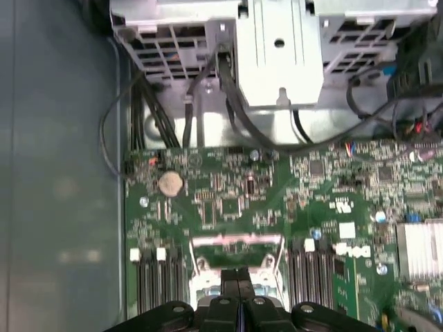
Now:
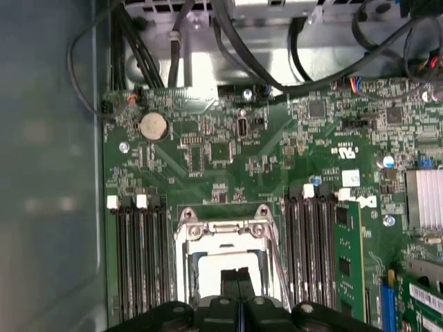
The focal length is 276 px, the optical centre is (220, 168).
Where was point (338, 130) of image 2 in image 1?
[335, 187]
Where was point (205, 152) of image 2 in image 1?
[216, 206]
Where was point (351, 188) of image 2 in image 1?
[348, 239]
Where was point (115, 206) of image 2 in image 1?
[137, 258]
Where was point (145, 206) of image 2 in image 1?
[163, 259]
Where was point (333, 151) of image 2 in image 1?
[331, 205]
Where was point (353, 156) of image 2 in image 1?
[349, 210]
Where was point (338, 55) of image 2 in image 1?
[334, 116]
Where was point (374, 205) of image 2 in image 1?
[368, 255]
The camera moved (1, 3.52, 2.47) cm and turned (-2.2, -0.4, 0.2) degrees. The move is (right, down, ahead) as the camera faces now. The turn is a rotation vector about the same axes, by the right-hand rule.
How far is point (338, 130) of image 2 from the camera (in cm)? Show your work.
Same point in image 1: (335, 187)
Lens distortion: small
With the camera's turn undone = (335, 187) rotated by (2.2, 0.4, -0.2) degrees = (337, 176)
Parallax in y = 176 - 130 = 46 px
Pixels from centre = 176 - 168 = 8 px
Depth = (focal length * move down - pixels from centre * move ahead) / parallax = (276 * 3.52 - 8 * 2.47) / 46 = (971.52 - 19.76) / 46 = 951.76 / 46 = 20.7 cm
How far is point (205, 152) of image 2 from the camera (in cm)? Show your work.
Same point in image 1: (216, 206)
Lens distortion: small
With the camera's turn undone = (216, 206) rotated by (2.2, 0.4, -0.2) degrees = (218, 195)
Parallax in y = 195 - 152 = 43 px
Pixels from centre = 195 - 168 = 27 px
Depth = (focal length * move down - pixels from centre * move ahead) / parallax = (276 * 3.52 - 27 * 2.47) / 43 = (971.52 - 66.69) / 43 = 904.83 / 43 = 21.0 cm
